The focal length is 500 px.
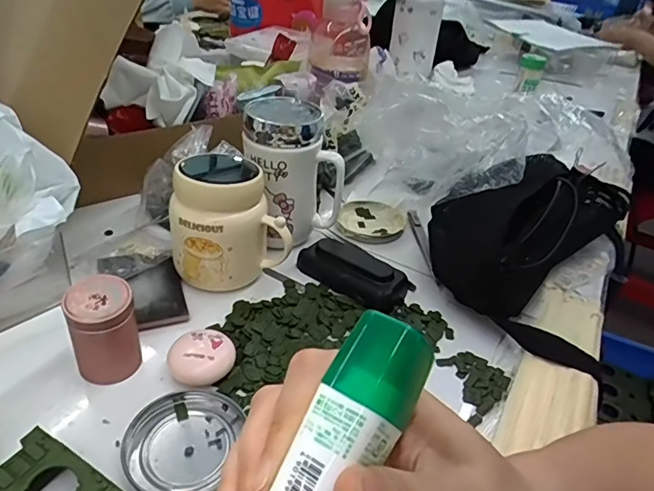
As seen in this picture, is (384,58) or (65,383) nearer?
(65,383)

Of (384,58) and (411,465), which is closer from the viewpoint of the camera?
(411,465)

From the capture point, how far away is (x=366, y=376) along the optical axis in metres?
0.16

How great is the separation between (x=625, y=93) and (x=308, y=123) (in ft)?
3.95

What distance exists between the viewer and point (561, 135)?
0.52 meters

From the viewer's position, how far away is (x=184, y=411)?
355mm

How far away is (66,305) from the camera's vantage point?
0.34 meters

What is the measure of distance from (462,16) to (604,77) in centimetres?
53.3

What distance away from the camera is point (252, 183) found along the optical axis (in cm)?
42.6

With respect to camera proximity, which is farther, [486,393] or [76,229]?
[76,229]

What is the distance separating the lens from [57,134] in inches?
17.81

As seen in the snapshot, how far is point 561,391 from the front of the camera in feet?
1.30

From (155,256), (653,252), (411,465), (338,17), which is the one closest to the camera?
(411,465)

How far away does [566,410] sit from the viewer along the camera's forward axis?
0.38m

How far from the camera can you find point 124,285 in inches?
14.11

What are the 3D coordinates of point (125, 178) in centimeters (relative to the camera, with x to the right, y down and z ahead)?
(-26.7, -8.9, 66.3)

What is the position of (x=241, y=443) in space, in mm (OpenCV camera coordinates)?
(-30, 69, 175)

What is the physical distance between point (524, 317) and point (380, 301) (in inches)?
5.64

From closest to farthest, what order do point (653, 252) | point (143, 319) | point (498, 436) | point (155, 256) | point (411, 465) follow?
point (411, 465) < point (498, 436) < point (143, 319) < point (155, 256) < point (653, 252)

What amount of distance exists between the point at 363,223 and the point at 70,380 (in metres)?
0.34

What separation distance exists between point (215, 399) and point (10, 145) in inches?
10.59

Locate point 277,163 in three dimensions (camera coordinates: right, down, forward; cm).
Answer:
(-4.5, -7.6, 46.2)

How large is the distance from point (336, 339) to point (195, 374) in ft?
0.40
